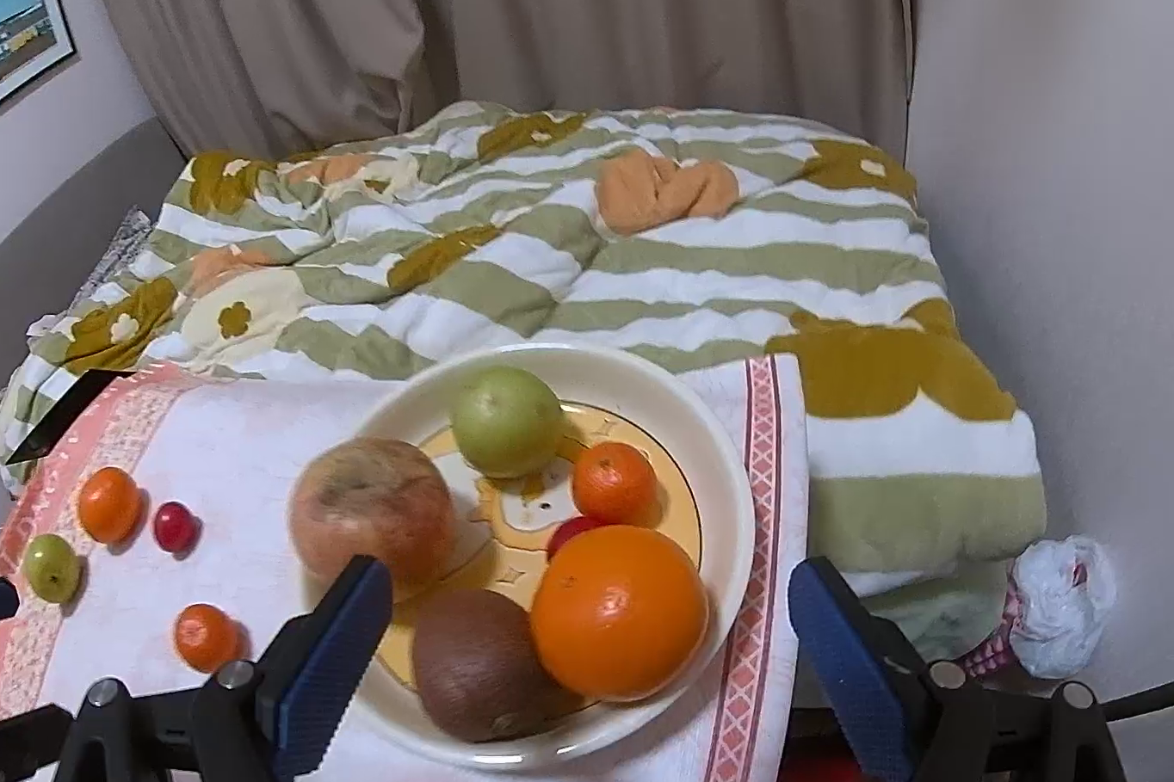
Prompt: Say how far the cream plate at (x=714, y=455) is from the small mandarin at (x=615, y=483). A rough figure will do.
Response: 44 millimetres.

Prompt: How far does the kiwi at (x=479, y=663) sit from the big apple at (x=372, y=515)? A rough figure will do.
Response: 66 millimetres.

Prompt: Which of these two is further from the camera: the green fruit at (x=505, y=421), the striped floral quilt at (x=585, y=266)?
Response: The striped floral quilt.

